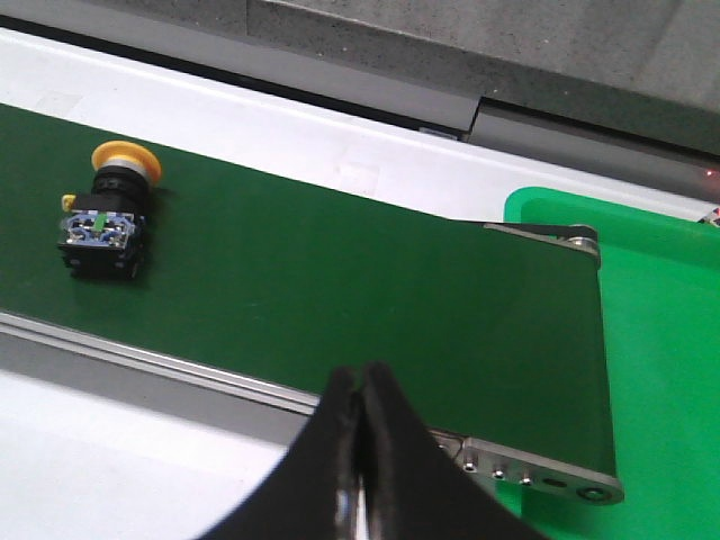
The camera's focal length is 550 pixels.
Q: Which is the more faraway one, point x=566, y=143 or point x=96, y=182?
1) point x=96, y=182
2) point x=566, y=143
A: 2) point x=566, y=143
Q: Estimate the camera's range to point x=102, y=111.
1) 81.8 cm
2) 49.3 cm
3) 135.5 cm
4) 224.6 cm
A: 2) 49.3 cm
Q: Distance from camera to point x=79, y=340: does it exceed 10 cm?
1) No
2) Yes
A: 2) Yes
